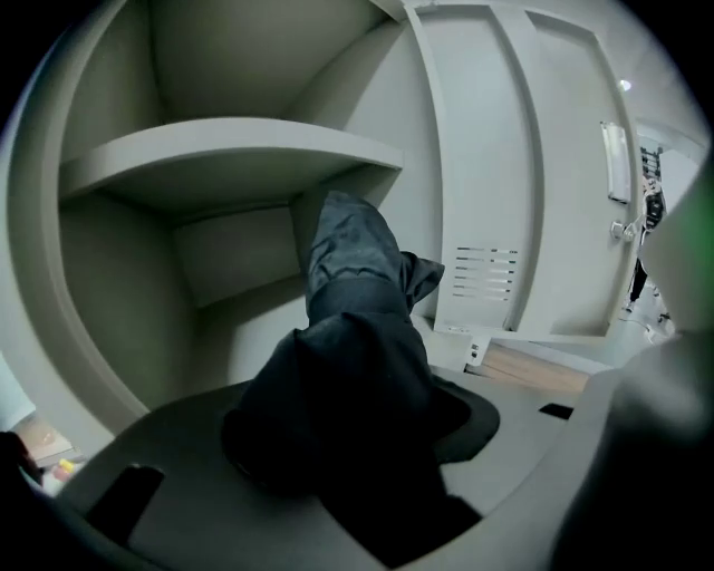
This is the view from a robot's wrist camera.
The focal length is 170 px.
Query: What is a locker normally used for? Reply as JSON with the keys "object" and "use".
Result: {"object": "locker", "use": "storing belongings"}
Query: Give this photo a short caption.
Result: Dark fabric item at an open locker
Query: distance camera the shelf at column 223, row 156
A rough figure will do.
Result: 74 millimetres.
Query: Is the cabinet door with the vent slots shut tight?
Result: No, the door with the vent slots is standing open.
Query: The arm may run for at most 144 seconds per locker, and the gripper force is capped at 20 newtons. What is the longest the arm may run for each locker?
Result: The arm may run for at most 144 seconds per locker.
